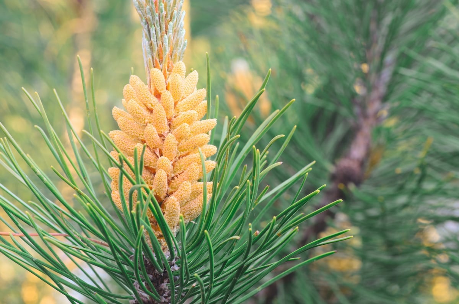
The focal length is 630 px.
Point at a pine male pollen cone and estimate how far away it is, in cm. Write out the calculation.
Position in the image: (166, 143)
Opposite edges: (159, 70), (163, 244)
Size in the image = sqrt((163 - 159)^2 + (244 - 70)^2) = 174 px
Actual size ≈ 5.3 cm
Depth = focal length * actual size / size in the image = 630 * 5.3 / 174 = 19.2 cm
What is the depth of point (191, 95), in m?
0.19
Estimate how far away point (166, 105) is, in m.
0.19
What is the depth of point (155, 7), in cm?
18.6
